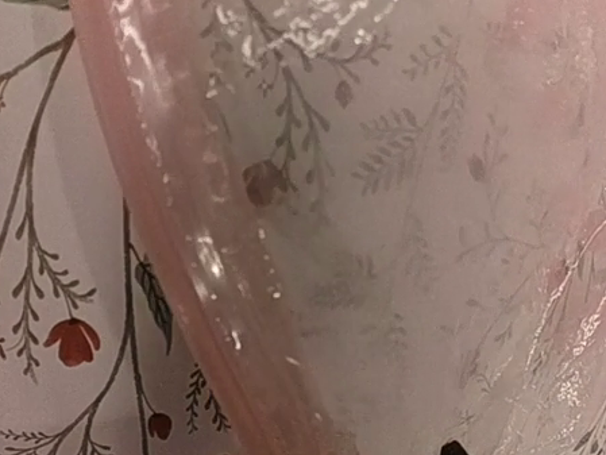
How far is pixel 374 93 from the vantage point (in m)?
0.120

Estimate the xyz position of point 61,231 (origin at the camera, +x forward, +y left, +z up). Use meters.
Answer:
(0.087, 0.050, -0.001)

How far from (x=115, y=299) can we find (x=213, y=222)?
0.028 meters

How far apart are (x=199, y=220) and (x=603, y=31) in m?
0.211

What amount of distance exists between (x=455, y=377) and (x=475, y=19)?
0.132m

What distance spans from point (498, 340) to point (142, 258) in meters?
0.148

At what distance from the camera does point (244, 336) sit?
0.113 m

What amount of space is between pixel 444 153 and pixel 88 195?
0.338 ft

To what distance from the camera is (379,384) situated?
5.68 inches

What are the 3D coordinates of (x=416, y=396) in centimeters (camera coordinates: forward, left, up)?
(15.6, -4.0, -6.1)

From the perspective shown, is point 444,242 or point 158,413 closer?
point 158,413

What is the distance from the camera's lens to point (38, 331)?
0.087 meters

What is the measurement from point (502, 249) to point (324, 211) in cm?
8.5

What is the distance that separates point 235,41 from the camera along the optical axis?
0.319ft

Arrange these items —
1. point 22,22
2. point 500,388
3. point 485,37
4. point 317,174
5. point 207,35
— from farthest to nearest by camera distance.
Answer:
1. point 500,388
2. point 485,37
3. point 317,174
4. point 207,35
5. point 22,22

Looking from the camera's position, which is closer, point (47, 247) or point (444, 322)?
point (47, 247)

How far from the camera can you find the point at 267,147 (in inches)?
4.23

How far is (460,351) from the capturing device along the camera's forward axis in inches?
6.46

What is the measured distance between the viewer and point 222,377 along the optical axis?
0.112 metres

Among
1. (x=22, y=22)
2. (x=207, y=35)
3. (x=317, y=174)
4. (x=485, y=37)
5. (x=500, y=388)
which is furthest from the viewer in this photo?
(x=500, y=388)

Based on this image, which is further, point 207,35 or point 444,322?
point 444,322

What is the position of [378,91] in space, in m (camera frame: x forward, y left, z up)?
(0.120, -0.020, 0.037)

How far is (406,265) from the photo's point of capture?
0.139 meters
